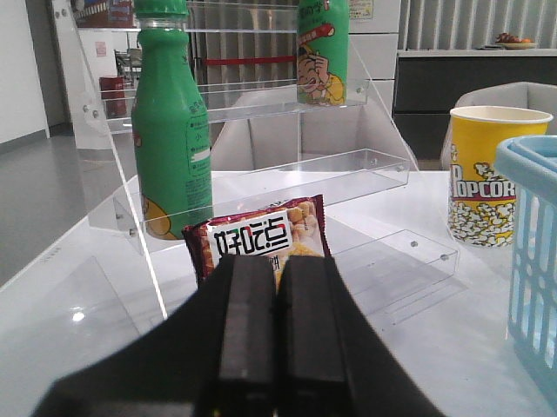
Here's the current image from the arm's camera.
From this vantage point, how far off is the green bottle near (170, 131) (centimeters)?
approximately 35.3 centimeters
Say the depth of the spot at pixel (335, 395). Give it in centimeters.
approximately 6.8 centimeters
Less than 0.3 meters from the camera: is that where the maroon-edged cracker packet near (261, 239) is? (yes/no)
no
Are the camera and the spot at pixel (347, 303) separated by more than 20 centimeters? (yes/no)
no
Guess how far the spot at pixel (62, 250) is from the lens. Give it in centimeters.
approximately 59.1 centimeters
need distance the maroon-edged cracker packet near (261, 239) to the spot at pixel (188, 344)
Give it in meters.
approximately 0.300 meters
